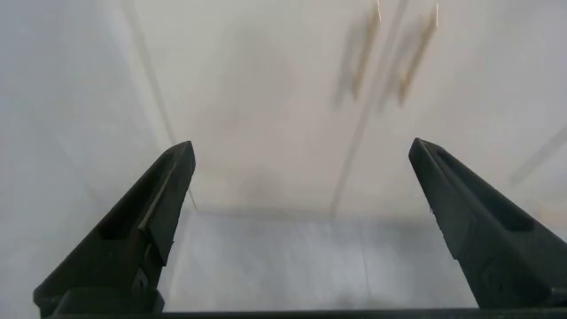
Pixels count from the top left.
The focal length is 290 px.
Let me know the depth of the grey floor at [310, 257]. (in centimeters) 88.6 cm.
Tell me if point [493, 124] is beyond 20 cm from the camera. Yep.
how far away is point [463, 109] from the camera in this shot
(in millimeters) 511 mm.
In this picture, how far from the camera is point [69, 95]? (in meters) 0.356 m.
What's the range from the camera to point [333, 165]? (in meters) 0.629 m.
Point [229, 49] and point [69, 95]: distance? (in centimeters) 22.0 cm.
